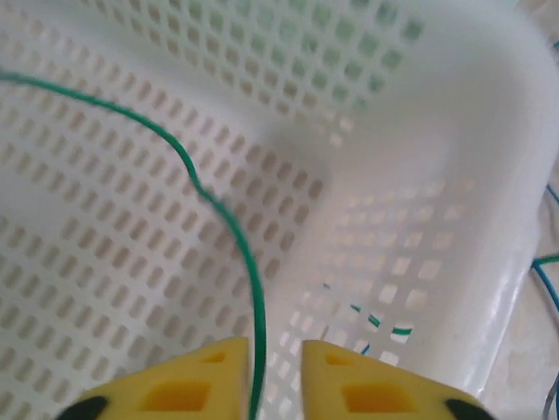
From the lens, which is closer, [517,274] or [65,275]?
[517,274]

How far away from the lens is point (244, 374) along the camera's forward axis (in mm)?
76

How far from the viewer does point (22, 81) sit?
198 mm

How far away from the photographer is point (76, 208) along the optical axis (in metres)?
0.190

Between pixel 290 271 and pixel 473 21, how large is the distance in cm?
12.9

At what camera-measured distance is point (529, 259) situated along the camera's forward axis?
11.0cm

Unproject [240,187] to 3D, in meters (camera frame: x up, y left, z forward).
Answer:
(0.011, 0.020, 0.203)

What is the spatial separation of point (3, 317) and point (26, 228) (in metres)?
0.041

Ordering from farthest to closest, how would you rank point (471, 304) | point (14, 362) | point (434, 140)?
point (14, 362) > point (434, 140) > point (471, 304)

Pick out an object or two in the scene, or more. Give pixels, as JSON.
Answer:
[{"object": "thin green cable", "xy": [238, 232]}]

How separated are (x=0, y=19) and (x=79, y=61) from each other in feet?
0.151

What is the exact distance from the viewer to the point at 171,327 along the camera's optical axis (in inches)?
7.32

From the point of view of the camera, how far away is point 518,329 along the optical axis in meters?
0.216

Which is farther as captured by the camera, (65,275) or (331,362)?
(65,275)

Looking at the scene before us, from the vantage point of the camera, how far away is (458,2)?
12.3cm

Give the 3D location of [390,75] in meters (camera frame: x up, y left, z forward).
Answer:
(0.051, -0.042, 0.152)

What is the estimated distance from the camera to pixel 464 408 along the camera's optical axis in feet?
0.206

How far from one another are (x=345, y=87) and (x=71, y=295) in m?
0.155
